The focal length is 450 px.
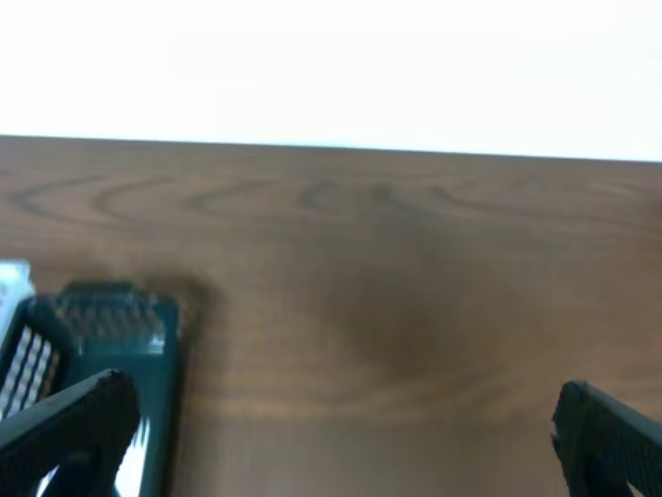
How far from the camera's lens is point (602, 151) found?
1.985ft

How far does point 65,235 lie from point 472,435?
46.4cm

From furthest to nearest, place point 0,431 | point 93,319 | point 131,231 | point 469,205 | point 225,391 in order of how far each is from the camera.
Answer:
point 469,205 > point 131,231 > point 225,391 > point 93,319 > point 0,431

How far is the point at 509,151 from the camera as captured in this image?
603 millimetres

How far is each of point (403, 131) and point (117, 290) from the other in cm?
38.4

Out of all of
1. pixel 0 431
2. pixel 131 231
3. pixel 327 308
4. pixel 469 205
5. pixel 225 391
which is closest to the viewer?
pixel 0 431

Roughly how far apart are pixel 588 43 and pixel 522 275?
261 mm

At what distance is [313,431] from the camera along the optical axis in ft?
1.295

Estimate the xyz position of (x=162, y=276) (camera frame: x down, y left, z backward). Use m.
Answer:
(0.030, 0.176, -0.471)

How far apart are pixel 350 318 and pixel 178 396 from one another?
0.177 meters

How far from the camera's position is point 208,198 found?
0.532 meters

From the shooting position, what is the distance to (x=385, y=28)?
0.455 m

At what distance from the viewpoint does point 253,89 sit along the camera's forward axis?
515 millimetres

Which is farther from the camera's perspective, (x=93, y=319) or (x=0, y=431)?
(x=93, y=319)

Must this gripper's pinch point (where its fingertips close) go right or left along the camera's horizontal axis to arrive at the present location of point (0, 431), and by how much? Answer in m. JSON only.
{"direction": "left", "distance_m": 0.052}

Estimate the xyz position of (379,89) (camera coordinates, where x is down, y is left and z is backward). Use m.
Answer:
(-0.185, -0.057, -0.517)

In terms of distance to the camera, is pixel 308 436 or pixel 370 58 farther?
pixel 370 58

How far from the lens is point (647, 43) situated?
47.1cm

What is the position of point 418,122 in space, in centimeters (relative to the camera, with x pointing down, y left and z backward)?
(-15.9, -11.1, -55.9)

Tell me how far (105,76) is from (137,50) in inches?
2.24

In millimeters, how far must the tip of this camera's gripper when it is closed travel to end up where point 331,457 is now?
323

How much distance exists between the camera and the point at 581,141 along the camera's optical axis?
590 mm

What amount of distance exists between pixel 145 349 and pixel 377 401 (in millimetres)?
219

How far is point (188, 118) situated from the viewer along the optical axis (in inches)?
21.62

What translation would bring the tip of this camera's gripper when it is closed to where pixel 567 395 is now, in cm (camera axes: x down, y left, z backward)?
(-0.4, -4.6, 0.5)

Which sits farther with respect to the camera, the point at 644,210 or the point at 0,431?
the point at 644,210

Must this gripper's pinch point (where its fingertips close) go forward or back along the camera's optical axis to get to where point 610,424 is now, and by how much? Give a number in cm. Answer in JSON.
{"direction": "back", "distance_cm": 2.0}
